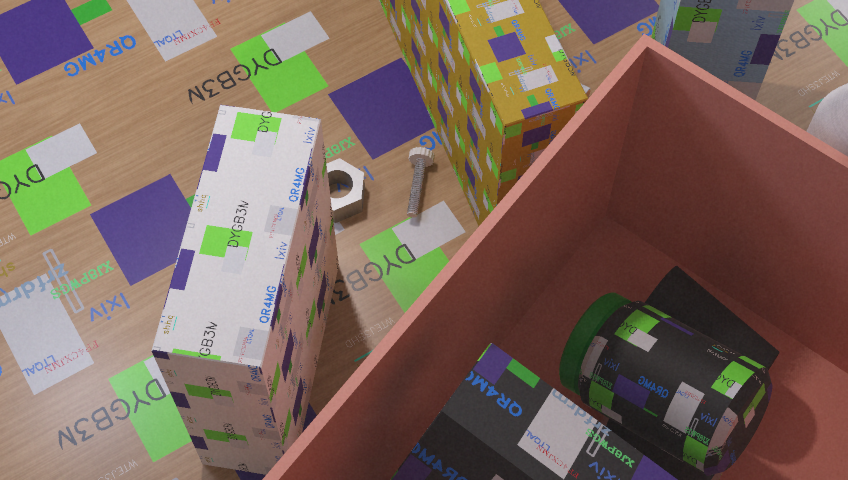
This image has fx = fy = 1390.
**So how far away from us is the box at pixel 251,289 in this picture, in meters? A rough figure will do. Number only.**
0.79

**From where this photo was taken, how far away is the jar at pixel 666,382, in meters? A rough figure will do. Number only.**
0.85

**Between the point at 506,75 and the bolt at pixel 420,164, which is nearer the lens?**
point at 506,75

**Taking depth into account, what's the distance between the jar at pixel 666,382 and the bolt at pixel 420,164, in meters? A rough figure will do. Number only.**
0.29

